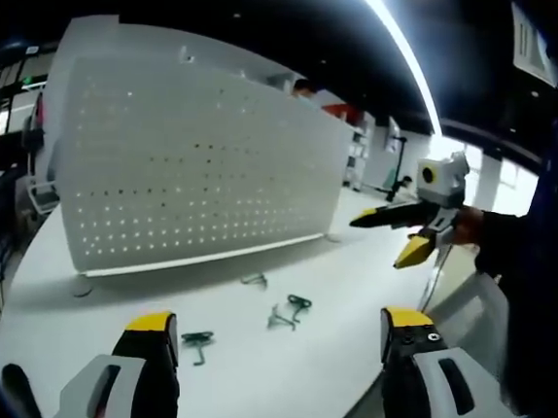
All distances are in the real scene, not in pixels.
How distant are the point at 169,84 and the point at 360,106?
508.2cm

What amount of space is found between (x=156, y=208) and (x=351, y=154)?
461.6cm

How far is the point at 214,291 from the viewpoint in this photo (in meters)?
0.33

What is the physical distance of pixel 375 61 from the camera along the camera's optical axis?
2.35m

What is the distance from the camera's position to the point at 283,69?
9.816 feet

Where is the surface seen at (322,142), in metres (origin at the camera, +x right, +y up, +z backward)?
(0.115, 0.177, -0.522)

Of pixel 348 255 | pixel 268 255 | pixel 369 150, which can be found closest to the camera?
pixel 268 255

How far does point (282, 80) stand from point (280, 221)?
2.99 meters

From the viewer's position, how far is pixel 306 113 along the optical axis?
0.45 metres

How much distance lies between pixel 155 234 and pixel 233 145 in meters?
0.22

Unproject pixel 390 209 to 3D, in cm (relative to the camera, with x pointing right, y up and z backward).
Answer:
(16.4, 0.0, -27.3)

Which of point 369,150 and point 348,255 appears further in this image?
point 369,150

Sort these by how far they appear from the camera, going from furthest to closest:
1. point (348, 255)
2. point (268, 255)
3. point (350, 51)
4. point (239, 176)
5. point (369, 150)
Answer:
1. point (369, 150)
2. point (350, 51)
3. point (348, 255)
4. point (268, 255)
5. point (239, 176)

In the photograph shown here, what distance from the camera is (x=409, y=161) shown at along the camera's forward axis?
461.8cm

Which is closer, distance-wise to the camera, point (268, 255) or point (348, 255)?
point (268, 255)

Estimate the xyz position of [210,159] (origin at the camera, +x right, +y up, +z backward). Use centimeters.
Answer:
(-12.1, 8.8, -34.6)

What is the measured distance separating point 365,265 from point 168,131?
548 millimetres

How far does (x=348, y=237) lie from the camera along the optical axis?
27.65 inches

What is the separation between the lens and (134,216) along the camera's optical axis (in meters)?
0.28

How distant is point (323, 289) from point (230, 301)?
0.619 feet

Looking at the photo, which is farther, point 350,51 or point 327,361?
point 350,51

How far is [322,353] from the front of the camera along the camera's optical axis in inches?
9.26

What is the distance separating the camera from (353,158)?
4478 millimetres
